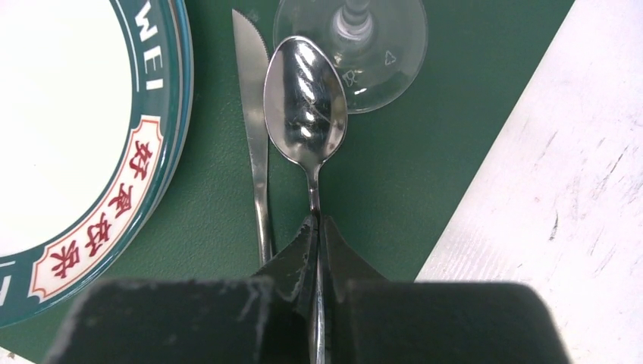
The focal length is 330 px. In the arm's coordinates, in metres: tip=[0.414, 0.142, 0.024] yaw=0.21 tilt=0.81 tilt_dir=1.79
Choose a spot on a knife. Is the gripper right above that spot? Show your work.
Knife: pixel (251, 48)
Going straight down, the gripper lands at: (315, 218)
Offset right in the image ≈ -0.028 m
Offset up in the image ≈ 0.078 m
Image right, in the arm's axes = (cos(yaw), sin(yaw)) = (cos(0.21), sin(0.21)) = (0.978, 0.208)
Image up, in the arm's axes = (-sin(yaw), cos(yaw)) = (-0.208, 0.978)
Move = offset right × image right + offset up × image up = -0.028 × (0.978, 0.208) + 0.078 × (-0.208, 0.978) = (-0.044, 0.070) m
New position = tip + move = (0.414, 0.142) + (-0.044, 0.070) = (0.370, 0.212) m
Distance to move = √((-0.044)² + 0.070²) = 0.083 m
Lined up (within 0.02 m)? 0.083 ≥ 0.02, so no
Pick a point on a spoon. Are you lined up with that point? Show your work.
Spoon: pixel (304, 96)
Going straight down, the gripper lands at: (315, 218)
Offset right in the image ≈ -0.004 m
Offset up in the image ≈ 0.053 m
Image right, in the arm's axes = (cos(yaw), sin(yaw)) = (cos(0.21), sin(0.21)) = (0.978, 0.208)
Image up, in the arm's axes = (-sin(yaw), cos(yaw)) = (-0.208, 0.978)
Move = offset right × image right + offset up × image up = -0.004 × (0.978, 0.208) + 0.053 × (-0.208, 0.978) = (-0.015, 0.051) m
New position = tip + move = (0.414, 0.142) + (-0.015, 0.051) = (0.399, 0.193) m
Distance to move = √((-0.015)² + 0.051²) = 0.053 m
Lined up (within 0.02 m)? 0.053 ≥ 0.02, so no
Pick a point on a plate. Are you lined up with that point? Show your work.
Plate: pixel (97, 76)
Going straight down, the gripper lands at: (315, 218)
Offset right in the image ≈ -0.092 m
Offset up in the image ≈ 0.064 m
Image right, in the arm's axes = (cos(yaw), sin(yaw)) = (cos(0.21), sin(0.21)) = (0.978, 0.208)
Image up, in the arm's axes = (-sin(yaw), cos(yaw)) = (-0.208, 0.978)
Move = offset right × image right + offset up × image up = -0.092 × (0.978, 0.208) + 0.064 × (-0.208, 0.978) = (-0.103, 0.043) m
New position = tip + move = (0.414, 0.142) + (-0.103, 0.043) = (0.311, 0.185) m
Distance to move = √((-0.103)² + 0.043²) = 0.112 m
Lined up (within 0.02 m)? 0.112 ≥ 0.02, so no
